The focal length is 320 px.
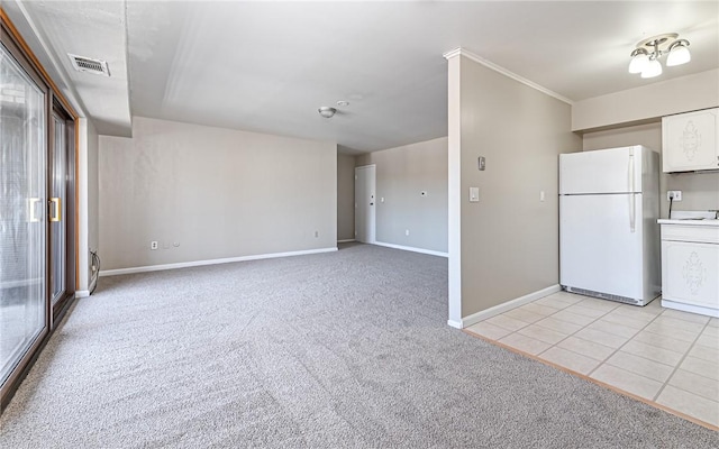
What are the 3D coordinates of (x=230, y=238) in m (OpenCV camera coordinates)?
(-2.28, 0.25, 5.71)

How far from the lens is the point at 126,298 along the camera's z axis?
352cm

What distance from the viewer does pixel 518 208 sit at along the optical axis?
328 cm

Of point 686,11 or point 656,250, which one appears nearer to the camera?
point 686,11

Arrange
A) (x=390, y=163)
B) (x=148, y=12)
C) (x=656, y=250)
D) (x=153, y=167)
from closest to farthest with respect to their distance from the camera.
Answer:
(x=148, y=12), (x=656, y=250), (x=153, y=167), (x=390, y=163)

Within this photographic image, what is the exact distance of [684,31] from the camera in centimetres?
240

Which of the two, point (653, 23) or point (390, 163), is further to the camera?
point (390, 163)

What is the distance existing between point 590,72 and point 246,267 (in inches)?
198

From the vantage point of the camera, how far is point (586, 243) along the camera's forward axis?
3.58 meters

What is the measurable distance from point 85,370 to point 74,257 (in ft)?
7.01

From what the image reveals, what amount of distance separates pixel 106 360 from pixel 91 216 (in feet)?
8.47

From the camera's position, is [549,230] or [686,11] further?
[549,230]

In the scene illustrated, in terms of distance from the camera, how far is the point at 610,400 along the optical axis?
170 cm

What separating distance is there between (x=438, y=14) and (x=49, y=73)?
2868mm

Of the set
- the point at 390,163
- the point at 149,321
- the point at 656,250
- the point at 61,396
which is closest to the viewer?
the point at 61,396

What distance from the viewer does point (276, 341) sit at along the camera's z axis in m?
2.41

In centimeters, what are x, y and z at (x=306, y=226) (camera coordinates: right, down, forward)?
(-110, 3, 662)

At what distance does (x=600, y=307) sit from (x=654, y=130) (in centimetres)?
217

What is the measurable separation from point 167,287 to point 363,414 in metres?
3.37

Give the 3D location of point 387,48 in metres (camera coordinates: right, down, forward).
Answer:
(0.23, -1.45, 2.66)

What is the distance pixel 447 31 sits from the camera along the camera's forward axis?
2.39m

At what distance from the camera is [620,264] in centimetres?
334

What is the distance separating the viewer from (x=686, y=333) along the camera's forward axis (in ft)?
8.41
